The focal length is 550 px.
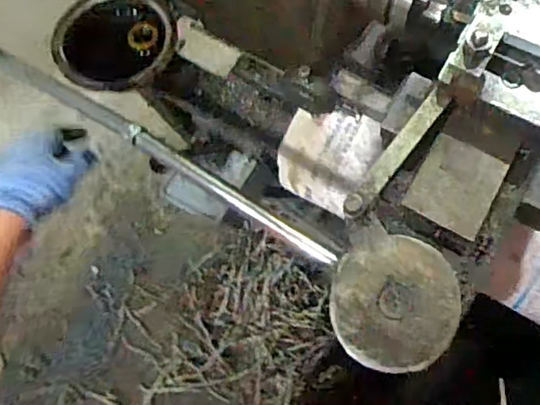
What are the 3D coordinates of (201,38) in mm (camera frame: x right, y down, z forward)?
(-80, -197, 670)

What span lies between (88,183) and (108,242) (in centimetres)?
15.0

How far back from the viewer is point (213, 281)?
138.4 centimetres

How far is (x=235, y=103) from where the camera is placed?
69.7 cm

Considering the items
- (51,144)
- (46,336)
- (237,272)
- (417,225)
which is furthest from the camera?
(46,336)

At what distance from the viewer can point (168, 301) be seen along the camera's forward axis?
1.39m

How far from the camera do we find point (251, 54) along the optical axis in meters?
0.67

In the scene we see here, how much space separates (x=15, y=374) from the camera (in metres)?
1.50

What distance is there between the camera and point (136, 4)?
676mm

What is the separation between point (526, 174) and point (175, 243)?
1.10 m

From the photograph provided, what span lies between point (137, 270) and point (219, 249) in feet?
0.60

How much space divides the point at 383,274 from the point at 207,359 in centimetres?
96.2

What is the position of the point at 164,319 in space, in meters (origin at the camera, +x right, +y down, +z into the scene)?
(-0.223, 0.254, 1.384)

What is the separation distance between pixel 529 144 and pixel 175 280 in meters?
1.06

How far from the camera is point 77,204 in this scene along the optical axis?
1.47 meters

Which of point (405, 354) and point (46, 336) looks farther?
point (46, 336)

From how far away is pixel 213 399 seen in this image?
52.07 inches

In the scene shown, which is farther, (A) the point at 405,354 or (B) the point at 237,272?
(B) the point at 237,272

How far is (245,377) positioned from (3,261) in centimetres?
83.8

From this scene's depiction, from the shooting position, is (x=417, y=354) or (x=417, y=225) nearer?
(x=417, y=354)

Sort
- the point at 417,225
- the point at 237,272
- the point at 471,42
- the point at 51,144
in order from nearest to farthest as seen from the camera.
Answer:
1. the point at 471,42
2. the point at 417,225
3. the point at 51,144
4. the point at 237,272

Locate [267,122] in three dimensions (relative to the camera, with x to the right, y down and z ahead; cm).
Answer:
(-0.2, -10.0, 69.5)

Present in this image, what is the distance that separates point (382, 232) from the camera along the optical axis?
1.464ft
